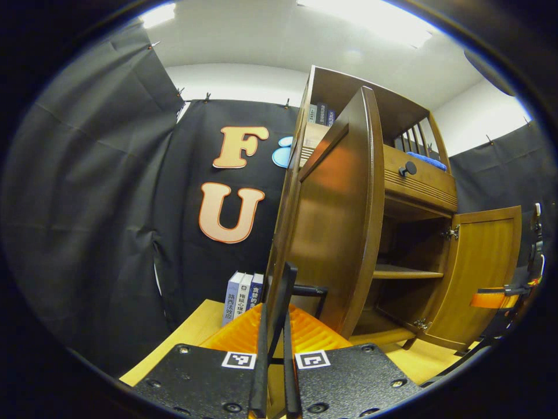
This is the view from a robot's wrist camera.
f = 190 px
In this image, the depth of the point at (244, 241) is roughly 80.7 centimetres.
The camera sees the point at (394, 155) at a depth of 39.5 centimetres.
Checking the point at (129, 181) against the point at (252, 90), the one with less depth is the point at (129, 181).
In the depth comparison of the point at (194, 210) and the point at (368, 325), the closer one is the point at (368, 325).
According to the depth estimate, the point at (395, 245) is 68.7 centimetres from the camera.
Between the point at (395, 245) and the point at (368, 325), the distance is 39.5 centimetres.
